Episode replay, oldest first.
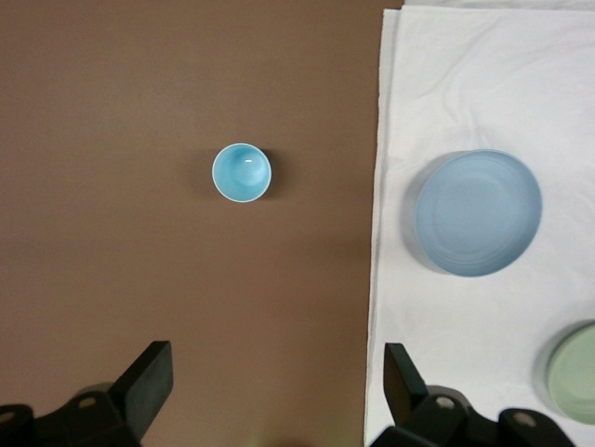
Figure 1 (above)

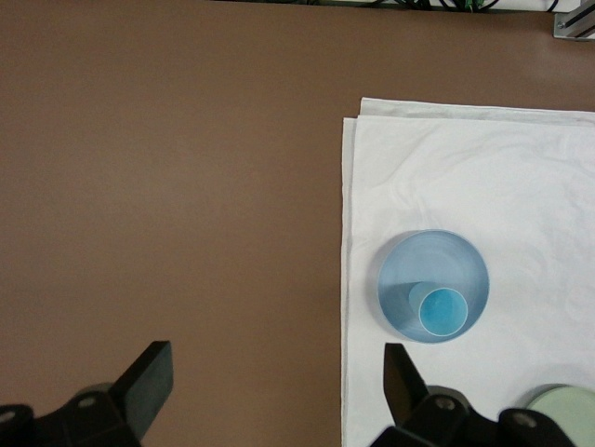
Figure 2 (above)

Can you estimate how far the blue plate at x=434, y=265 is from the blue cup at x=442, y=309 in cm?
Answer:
My estimate is 7.9 cm.
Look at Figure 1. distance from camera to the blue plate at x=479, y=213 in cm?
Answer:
Looks like 56.2 cm.
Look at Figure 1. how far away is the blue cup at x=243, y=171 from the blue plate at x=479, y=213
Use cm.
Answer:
I'd say 37.2 cm.
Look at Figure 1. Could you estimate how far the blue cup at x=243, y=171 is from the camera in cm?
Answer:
Close to 54.3 cm.
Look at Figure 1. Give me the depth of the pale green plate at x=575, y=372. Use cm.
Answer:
63.4 cm from the camera.
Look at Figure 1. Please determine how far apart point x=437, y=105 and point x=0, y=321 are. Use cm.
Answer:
Looks like 77.8 cm.
